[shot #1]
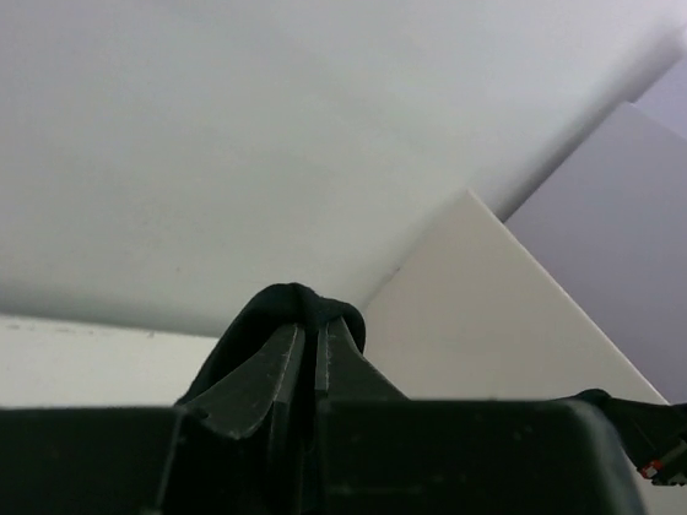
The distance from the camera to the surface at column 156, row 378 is 33.5 inches.
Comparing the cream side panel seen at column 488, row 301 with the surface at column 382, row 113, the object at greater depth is the cream side panel seen at column 488, row 301.
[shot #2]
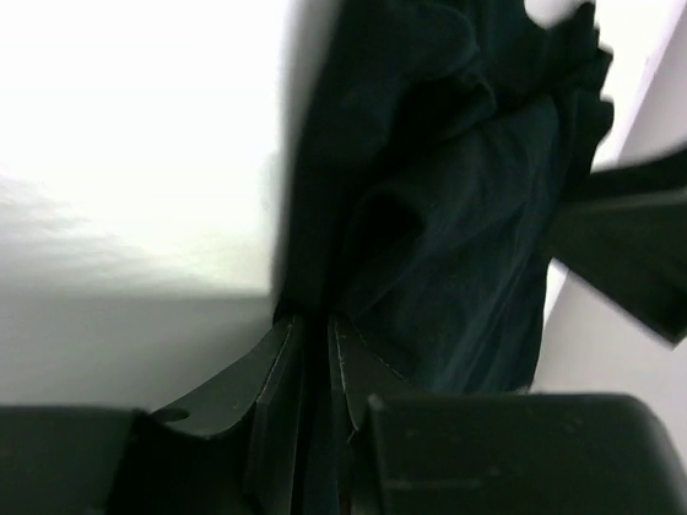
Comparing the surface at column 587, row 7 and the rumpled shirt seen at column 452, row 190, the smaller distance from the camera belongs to the rumpled shirt seen at column 452, row 190.
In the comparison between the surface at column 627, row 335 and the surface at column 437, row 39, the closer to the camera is the surface at column 437, row 39.
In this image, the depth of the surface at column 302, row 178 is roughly 5.2 inches.
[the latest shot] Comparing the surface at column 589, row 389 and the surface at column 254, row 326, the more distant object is the surface at column 589, row 389.
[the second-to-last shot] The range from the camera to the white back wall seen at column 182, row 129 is 27.8 inches.
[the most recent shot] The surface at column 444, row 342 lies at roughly 7.1 inches from the camera.
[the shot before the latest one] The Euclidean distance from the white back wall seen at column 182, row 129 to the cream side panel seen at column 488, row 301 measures 26.5 inches.
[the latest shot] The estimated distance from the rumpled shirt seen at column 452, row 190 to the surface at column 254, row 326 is 2.9 inches.
